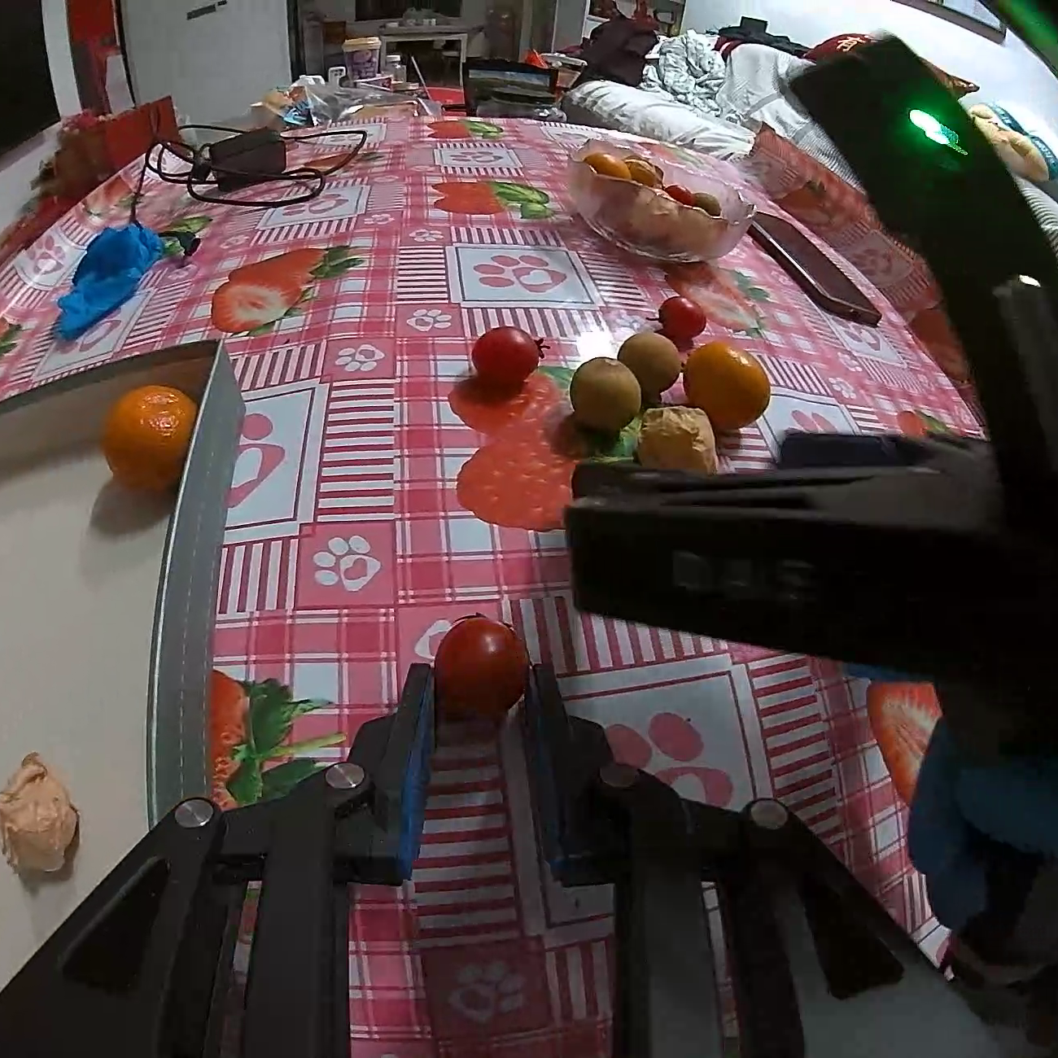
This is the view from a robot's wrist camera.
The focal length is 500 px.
<question>If the camera had to face the phone at (x=823, y=281) squarely, which way would it rotate, right or left?</question>
<answer>right</answer>
<question>In Hebrew reading order, which of the red tomato at (x=479, y=666) or the phone at (x=823, y=281) would be read first?</question>
<answer>the phone</answer>
